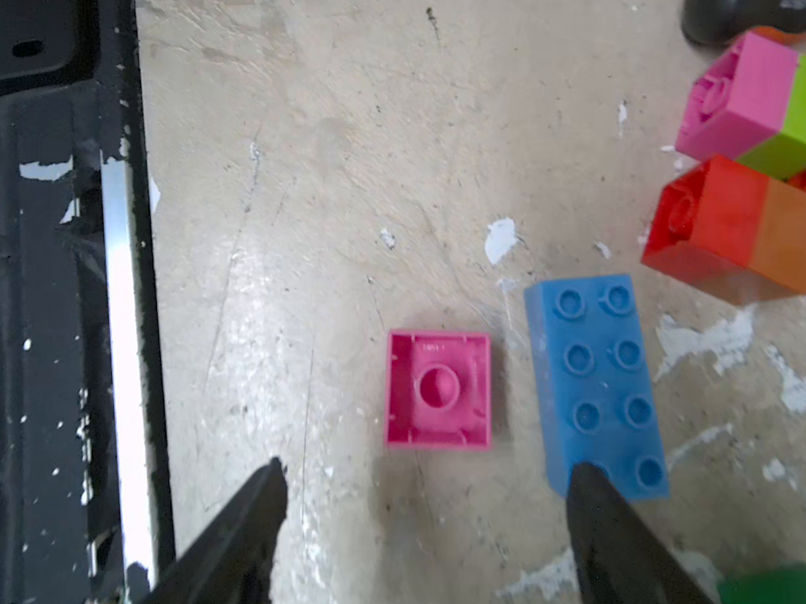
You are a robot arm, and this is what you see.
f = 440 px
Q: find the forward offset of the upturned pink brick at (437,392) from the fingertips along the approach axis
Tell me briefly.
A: Around 4.1 centimeters forward.
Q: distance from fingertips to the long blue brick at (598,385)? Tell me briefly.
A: Approximately 7.0 centimeters.
